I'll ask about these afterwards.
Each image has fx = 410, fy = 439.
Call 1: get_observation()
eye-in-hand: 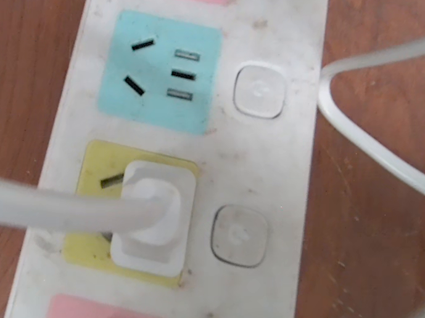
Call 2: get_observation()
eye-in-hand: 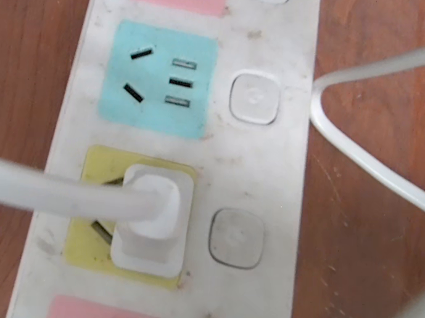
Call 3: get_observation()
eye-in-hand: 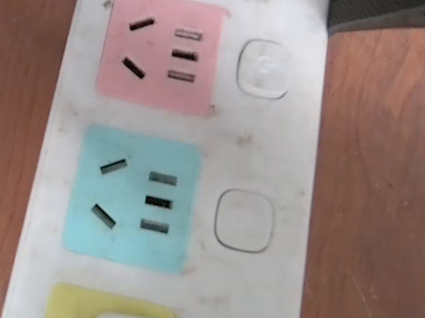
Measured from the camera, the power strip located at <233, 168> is 11.9 centimetres away.
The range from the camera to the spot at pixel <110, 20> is 11.8 centimetres.
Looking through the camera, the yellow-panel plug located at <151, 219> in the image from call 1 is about 10.1 centimetres away.
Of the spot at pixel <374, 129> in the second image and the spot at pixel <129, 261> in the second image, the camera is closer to the spot at pixel <129, 261> in the second image.
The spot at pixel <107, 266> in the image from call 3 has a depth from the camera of 10.6 centimetres.
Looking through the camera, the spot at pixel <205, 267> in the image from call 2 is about 11.6 centimetres away.
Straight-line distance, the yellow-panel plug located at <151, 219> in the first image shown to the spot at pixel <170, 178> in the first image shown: 1.5 centimetres.
